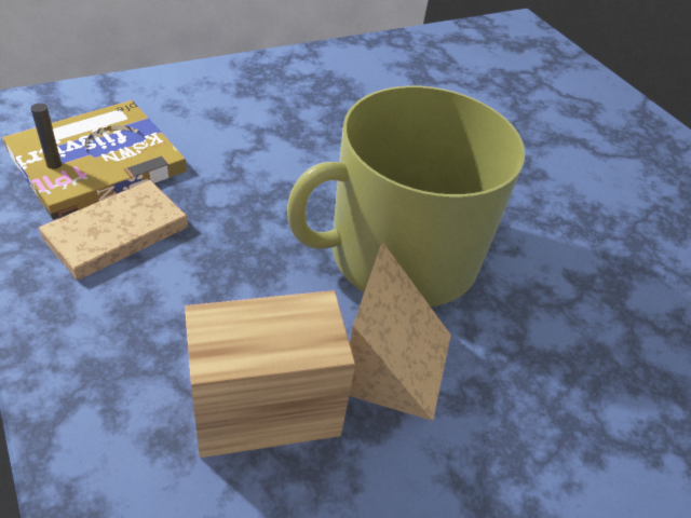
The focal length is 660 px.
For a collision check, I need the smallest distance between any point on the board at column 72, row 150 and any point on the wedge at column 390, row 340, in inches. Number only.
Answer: 6.5
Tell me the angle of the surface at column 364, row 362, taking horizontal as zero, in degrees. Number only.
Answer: 90
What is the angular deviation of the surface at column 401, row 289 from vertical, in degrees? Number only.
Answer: 41
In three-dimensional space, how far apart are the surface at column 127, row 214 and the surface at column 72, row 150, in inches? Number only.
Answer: 2.9
